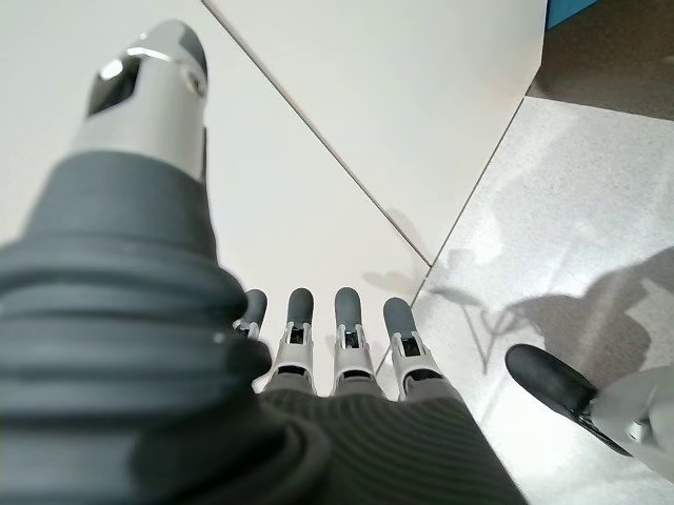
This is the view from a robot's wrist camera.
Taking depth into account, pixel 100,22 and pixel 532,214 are 26.5 inches apart.
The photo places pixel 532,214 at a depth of 23.9 inches.
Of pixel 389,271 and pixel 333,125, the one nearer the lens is pixel 333,125.
